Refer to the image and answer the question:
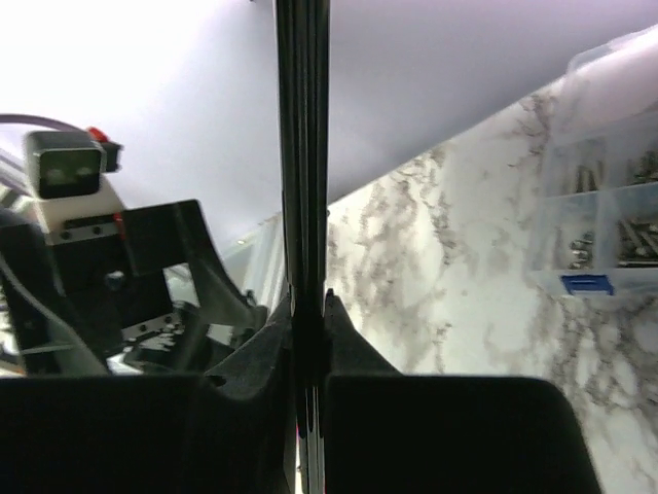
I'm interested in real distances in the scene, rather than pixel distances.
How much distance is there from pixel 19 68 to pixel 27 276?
44.2 centimetres

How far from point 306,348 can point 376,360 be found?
0.062 feet

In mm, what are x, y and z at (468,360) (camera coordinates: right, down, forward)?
(111, 90, 326)

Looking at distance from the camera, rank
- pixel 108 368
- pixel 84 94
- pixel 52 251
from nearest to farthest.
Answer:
pixel 108 368 → pixel 52 251 → pixel 84 94

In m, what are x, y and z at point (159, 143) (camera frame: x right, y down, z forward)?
(-0.258, -0.158, 0.603)

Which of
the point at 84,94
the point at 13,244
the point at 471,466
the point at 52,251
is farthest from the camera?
the point at 84,94

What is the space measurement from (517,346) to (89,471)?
0.33m

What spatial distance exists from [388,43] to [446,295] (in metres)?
0.29

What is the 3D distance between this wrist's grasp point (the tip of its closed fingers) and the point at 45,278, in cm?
19.2

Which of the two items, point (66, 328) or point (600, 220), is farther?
point (600, 220)

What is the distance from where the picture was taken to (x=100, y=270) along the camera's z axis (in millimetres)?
291

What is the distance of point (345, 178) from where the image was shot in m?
0.62

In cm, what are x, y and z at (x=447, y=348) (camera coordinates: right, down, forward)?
(10.0, 8.5, 34.6)

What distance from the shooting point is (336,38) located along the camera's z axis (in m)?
0.46

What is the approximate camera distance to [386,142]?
55.9 cm

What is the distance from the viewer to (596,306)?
0.28 m

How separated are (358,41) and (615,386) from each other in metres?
0.41

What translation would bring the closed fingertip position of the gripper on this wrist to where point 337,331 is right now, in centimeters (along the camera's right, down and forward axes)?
(0.8, 0.2, -4.5)

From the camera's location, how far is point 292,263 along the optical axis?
9.7cm

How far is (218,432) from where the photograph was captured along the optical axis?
39mm

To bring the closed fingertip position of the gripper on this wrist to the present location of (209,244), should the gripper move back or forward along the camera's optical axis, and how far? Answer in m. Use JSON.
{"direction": "forward", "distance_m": 0.168}

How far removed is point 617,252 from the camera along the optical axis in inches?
11.09

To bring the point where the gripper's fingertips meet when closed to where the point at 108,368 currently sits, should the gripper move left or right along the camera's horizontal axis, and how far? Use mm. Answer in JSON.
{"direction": "left", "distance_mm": 112}

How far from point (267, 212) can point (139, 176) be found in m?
0.22

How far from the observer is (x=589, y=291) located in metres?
0.26

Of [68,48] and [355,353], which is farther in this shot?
[68,48]
